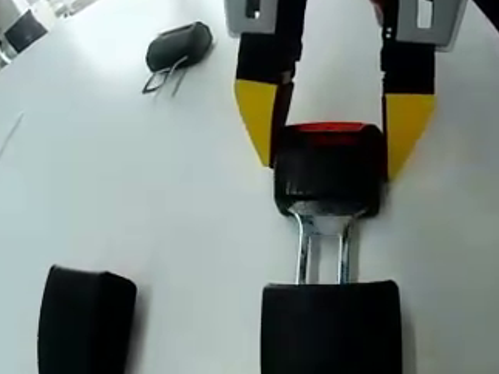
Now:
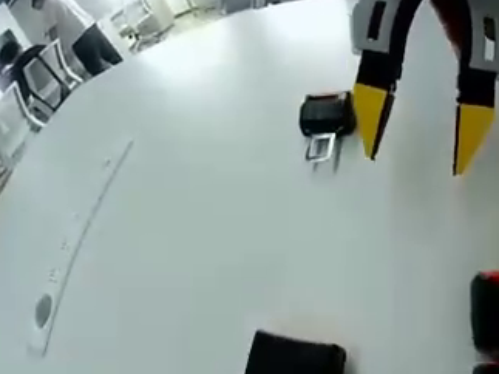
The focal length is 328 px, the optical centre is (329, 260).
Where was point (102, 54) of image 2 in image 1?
[35, 35]
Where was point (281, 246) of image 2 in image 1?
[102, 178]
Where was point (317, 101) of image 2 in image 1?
[168, 34]
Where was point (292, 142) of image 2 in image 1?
[138, 79]
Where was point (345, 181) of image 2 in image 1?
[172, 104]
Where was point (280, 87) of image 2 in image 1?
[146, 31]
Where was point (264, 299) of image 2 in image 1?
[79, 234]
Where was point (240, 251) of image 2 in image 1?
[70, 190]
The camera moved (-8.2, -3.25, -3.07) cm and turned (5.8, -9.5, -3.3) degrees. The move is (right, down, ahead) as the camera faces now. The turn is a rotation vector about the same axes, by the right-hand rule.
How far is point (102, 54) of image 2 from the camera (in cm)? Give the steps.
In image 1: (35, 35)
Lens distortion: too large to triangulate
Estimated depth ≈ 221.7 cm
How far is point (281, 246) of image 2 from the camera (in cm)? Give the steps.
In image 1: (102, 178)
Lens distortion: too large to triangulate
Estimated depth ≈ 23.1 cm
